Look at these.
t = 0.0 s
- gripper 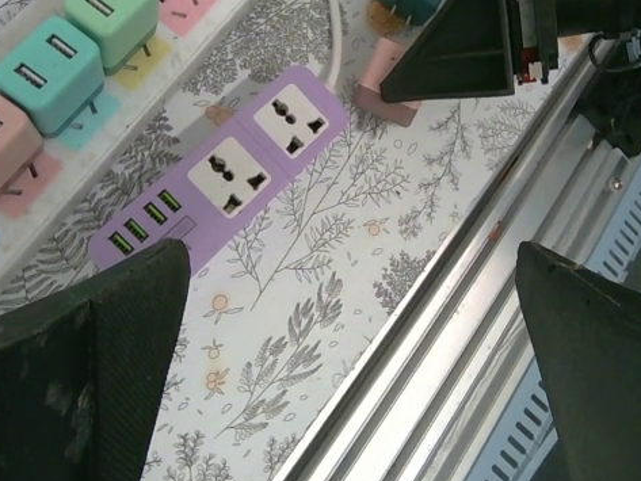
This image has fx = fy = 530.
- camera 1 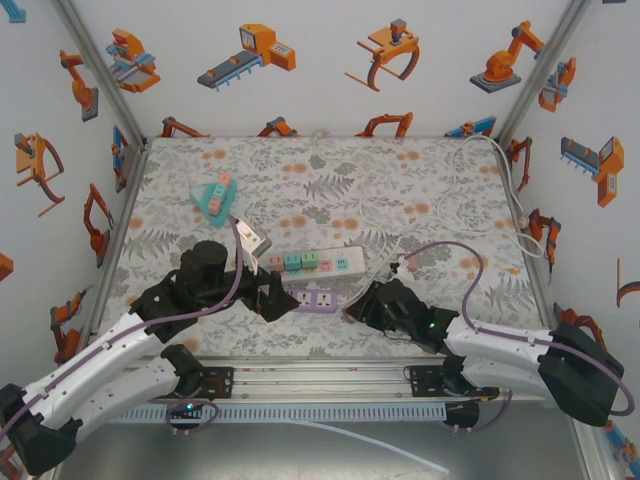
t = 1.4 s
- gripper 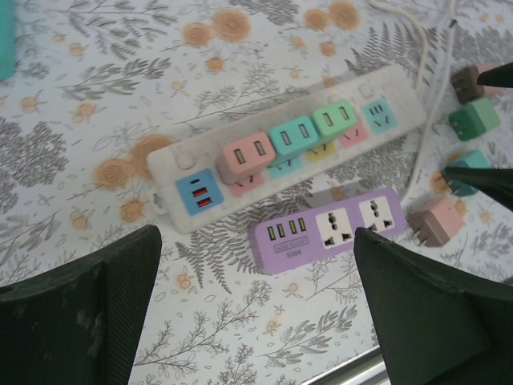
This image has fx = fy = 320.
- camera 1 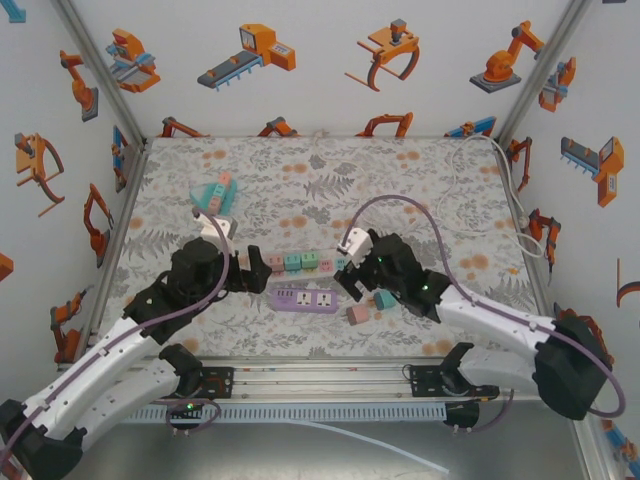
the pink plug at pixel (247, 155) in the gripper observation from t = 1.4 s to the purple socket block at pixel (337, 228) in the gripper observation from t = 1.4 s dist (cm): 12.3
